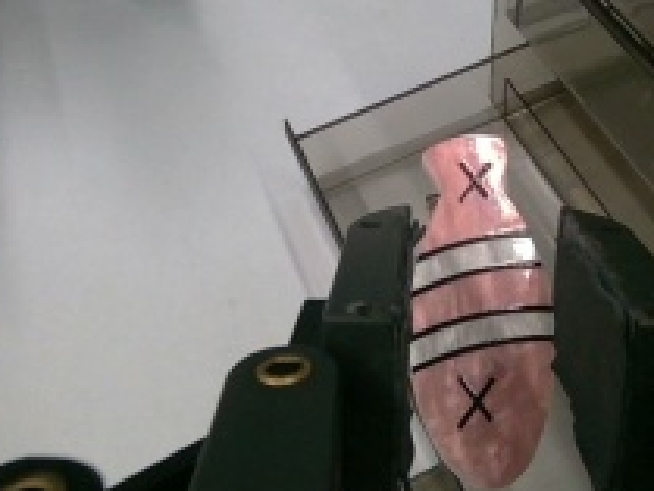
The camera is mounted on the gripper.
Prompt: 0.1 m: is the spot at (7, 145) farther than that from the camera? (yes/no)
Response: Yes.

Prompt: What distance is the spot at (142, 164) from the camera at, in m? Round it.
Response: 0.23 m.

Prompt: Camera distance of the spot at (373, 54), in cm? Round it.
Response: 24 cm.

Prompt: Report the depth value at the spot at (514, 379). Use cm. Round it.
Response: 9 cm.

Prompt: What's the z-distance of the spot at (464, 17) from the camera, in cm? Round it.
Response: 24 cm.

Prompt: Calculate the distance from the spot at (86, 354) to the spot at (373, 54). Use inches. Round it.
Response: 5 in.

